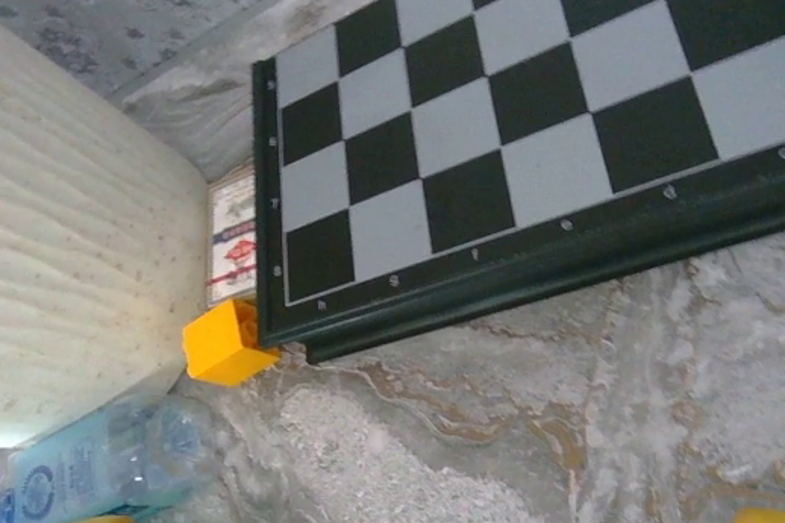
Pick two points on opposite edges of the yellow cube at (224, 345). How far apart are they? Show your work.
True span ~ 4.5 cm
Edge pixels: (207, 311), (243, 381)
Span in pixels = sqrt((243 - 207)**2 + (381 - 311)**2) = 79 px
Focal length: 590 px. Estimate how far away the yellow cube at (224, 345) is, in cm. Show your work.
Depth = focal length * true span / span in pixels = 590 * 4.5 / 79 = 33.6 cm
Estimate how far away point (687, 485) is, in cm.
22.8
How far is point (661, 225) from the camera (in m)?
0.225
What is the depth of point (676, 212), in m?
0.217
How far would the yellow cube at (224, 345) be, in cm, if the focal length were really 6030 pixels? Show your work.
Depth = focal length * true span / span in pixels = 6030 * 4.5 / 79 = 343.5 cm
